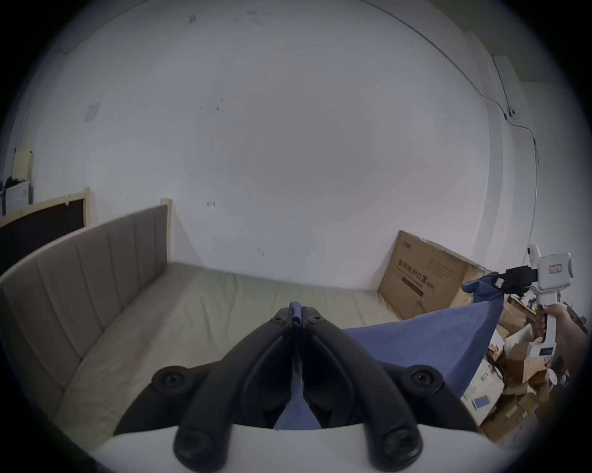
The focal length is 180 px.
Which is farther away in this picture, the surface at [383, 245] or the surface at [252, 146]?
the surface at [383, 245]

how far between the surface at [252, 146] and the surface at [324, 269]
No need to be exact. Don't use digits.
thirty-four inches

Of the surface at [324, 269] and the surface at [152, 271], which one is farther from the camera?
the surface at [324, 269]

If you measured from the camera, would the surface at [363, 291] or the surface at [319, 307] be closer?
the surface at [319, 307]

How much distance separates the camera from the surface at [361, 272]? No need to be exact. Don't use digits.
forty-seven inches

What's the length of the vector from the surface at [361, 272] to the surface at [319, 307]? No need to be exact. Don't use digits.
eighteen inches

